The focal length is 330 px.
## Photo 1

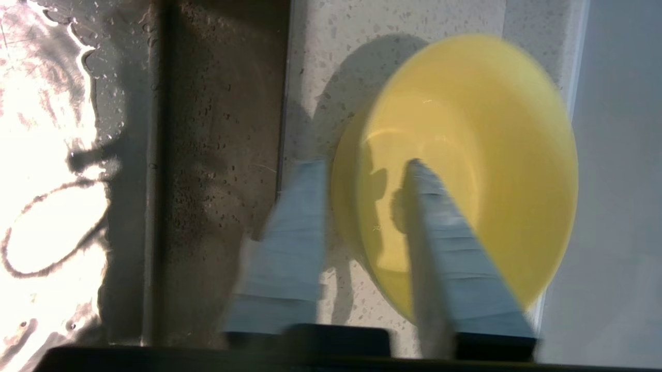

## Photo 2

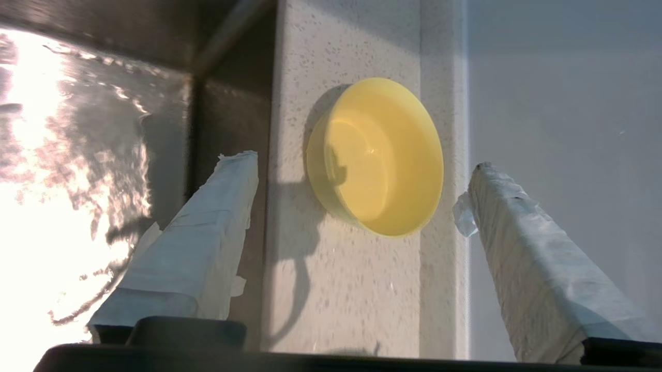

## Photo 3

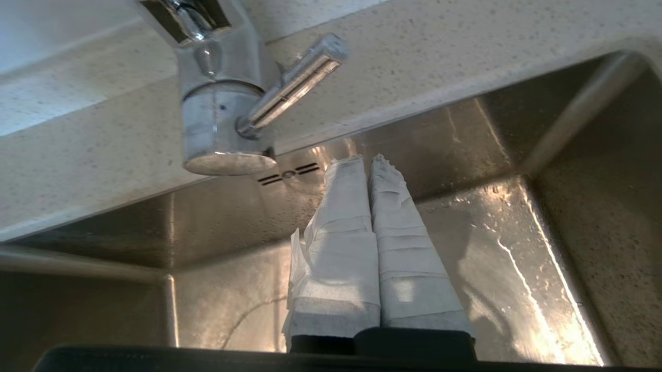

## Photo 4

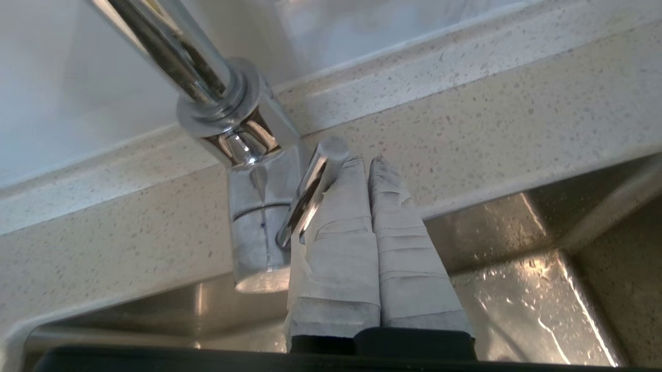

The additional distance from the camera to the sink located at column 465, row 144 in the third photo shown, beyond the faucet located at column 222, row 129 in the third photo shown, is 13.2 cm.
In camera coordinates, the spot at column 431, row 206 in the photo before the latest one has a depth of 41.8 cm.
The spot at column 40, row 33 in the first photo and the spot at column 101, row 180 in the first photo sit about 12.5 cm from each other.
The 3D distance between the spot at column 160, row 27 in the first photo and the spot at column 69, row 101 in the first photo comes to 10.1 cm.
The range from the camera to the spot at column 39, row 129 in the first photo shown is 27.3 cm.
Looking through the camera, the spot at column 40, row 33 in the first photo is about 26.5 cm away.
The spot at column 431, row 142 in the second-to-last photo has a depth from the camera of 27.7 cm.
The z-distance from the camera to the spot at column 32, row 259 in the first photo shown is 27.5 cm.
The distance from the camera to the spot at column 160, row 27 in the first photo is 29.9 cm.
